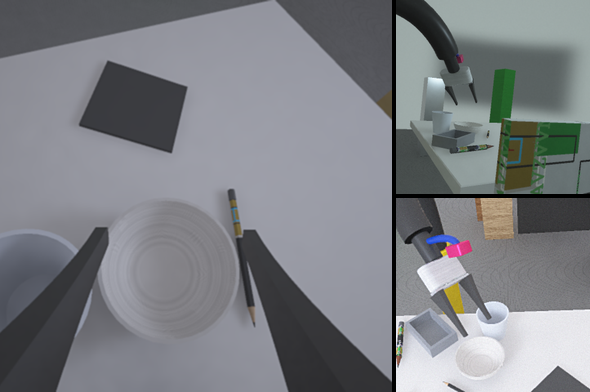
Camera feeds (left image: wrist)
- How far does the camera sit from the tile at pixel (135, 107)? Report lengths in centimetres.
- Around 33.2 centimetres.
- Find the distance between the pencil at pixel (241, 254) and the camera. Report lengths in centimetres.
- Depth: 28.8 centimetres.
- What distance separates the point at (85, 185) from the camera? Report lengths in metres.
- Roughly 0.279 metres from the viewpoint.
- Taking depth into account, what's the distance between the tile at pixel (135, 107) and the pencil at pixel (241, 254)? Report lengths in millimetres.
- Just about 202 millimetres.
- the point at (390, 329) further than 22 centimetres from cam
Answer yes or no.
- Yes.
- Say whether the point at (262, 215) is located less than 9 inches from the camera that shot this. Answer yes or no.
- No.
